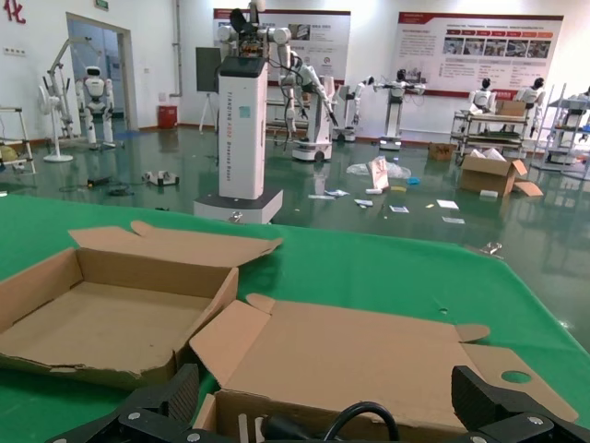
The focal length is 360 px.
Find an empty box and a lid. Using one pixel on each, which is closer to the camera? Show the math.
Empty box: at (101, 318), depth ~ 44.8 cm
Lid: at (369, 346), depth ~ 39.3 cm
Depths: 39.3 < 44.8
Closer to the camera: lid
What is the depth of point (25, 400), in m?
0.329
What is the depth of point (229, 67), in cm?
242.8
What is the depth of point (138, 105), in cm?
638.9
